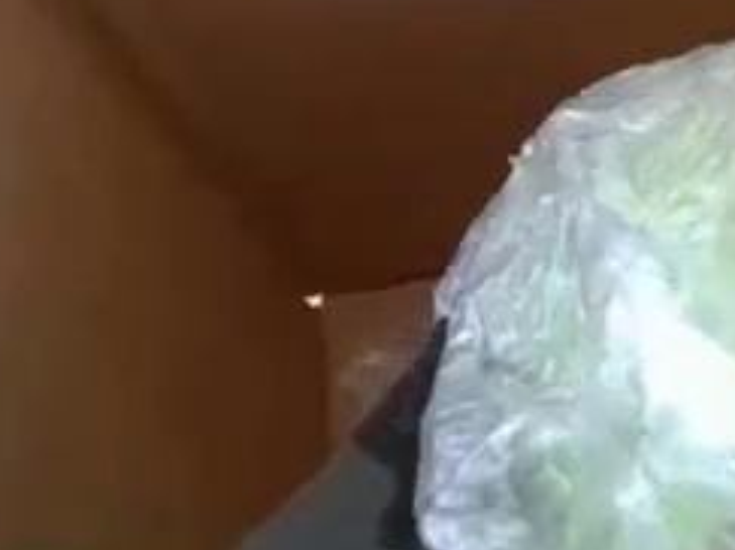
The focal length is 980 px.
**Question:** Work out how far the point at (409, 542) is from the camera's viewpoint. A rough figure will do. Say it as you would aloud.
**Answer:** sixty-two millimetres

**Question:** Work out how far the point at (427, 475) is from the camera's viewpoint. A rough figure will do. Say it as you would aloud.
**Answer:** seventy millimetres

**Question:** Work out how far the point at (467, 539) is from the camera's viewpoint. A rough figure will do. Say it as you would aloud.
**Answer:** sixty-two millimetres

